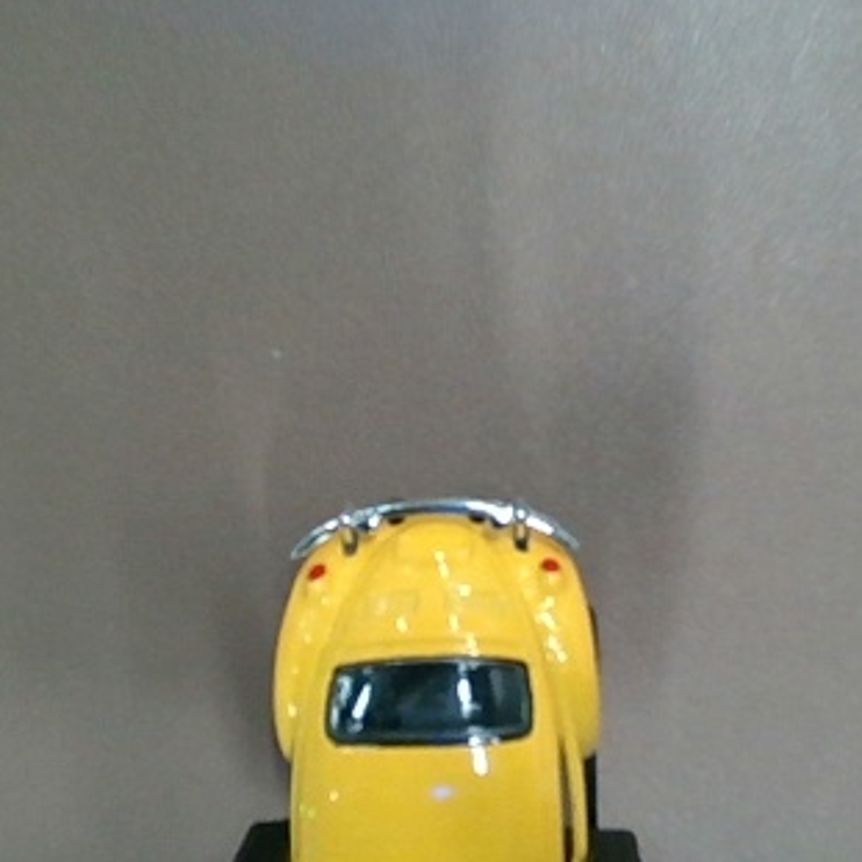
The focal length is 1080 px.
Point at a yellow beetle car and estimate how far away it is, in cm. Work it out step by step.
Location: (436, 674)
Edges: (292, 830), (588, 830)
Apparent size = 588 − 292 = 296 px
Real size ≈ 3.8 cm
Depth = focal length × real size ÷ apparent size = 1080 × 3.8 ÷ 296 = 13.9 cm
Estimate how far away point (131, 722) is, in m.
0.17
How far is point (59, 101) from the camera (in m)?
0.16
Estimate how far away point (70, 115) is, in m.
0.16
